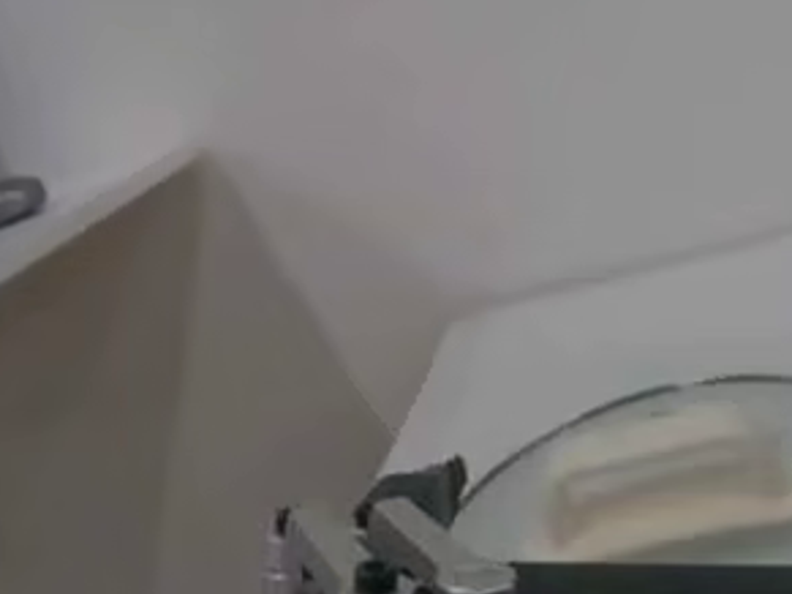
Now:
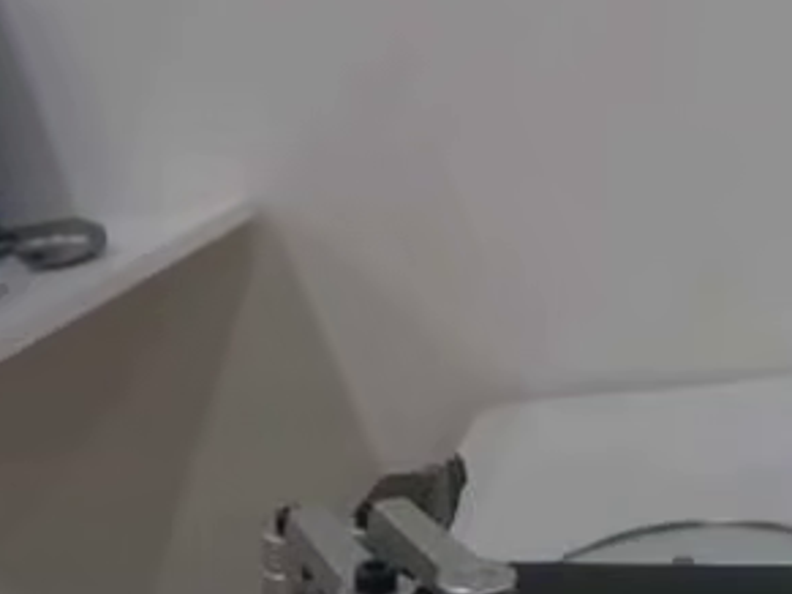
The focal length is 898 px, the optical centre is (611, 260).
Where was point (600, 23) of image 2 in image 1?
out of view
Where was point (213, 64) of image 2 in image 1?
[130, 7]
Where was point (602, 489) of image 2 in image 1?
[577, 373]
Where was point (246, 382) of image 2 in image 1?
[214, 330]
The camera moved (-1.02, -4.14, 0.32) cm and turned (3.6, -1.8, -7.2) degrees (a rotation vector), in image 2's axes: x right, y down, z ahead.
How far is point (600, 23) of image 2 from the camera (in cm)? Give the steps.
Match in image 1: out of view, so can't triangulate
Depth ~ 66.6 cm
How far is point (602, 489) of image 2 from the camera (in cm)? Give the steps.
Match in image 1: (577, 373)
Lens distortion: small
Without the rotation = (577, 373) rotated by (-3.6, 1.8, 7.2) degrees = (587, 427)
Disparity in y = 427 - 489 = -62 px
Pixels from centre = 427 - 260 = 167 px
Depth = (focal length * move down - pixels from centre * move ahead) / disparity = (898 * (-4.14) - 167 * 0.32) / (-62) = (-3717.72 - 53.44) / (-62) = -3771.16 / (-62) = 60.8 cm
